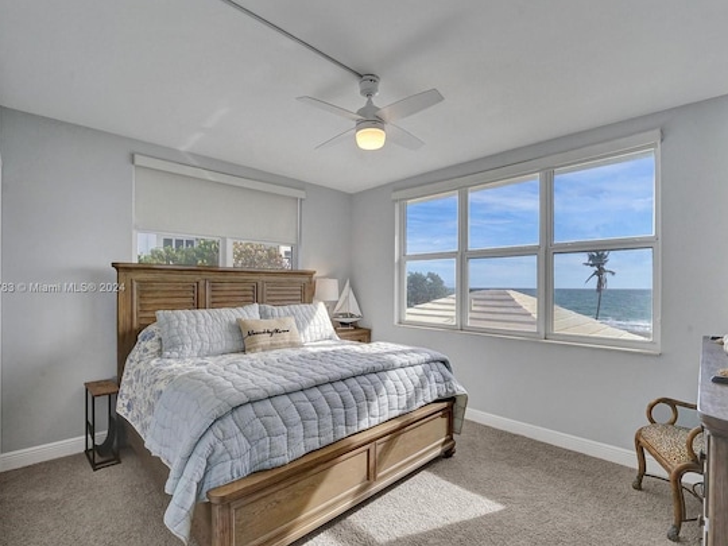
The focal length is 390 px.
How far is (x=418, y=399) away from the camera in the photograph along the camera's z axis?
2629 mm

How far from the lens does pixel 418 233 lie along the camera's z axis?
447 centimetres

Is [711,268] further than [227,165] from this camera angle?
No

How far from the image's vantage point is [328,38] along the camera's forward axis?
2.02m

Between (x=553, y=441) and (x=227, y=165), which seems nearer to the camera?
(x=553, y=441)

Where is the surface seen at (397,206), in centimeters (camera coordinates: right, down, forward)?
(40, -76, 459)

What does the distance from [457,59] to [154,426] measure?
8.44 feet

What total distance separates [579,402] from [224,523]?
8.77 ft

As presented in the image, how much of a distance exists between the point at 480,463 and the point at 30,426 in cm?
332

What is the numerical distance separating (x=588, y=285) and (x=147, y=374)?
3.31 meters

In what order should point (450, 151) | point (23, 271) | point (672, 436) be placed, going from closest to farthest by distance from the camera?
point (672, 436) → point (23, 271) → point (450, 151)

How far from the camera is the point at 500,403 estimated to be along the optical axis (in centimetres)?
350

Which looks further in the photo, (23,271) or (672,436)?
(23,271)

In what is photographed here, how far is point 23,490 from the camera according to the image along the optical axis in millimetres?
2547

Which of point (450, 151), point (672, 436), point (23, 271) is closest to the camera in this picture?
point (672, 436)

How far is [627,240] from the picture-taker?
2.86 m

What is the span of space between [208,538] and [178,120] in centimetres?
277

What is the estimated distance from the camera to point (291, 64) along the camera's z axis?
2272mm

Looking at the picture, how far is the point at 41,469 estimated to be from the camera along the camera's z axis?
283 centimetres

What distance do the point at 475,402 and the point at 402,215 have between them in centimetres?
222

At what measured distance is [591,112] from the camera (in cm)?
274

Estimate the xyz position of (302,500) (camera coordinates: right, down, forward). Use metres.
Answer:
(-0.30, 1.15, 1.94)

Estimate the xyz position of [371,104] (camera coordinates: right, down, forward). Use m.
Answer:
(0.05, -0.99, 2.34)
